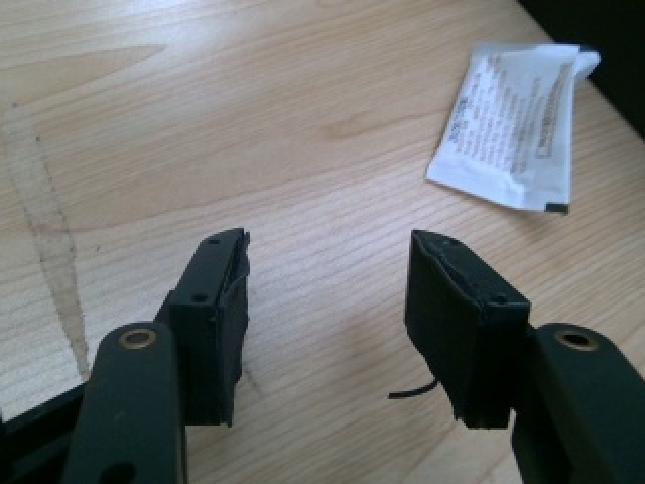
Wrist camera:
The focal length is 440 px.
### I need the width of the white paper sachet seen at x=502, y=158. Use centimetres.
3.8 centimetres

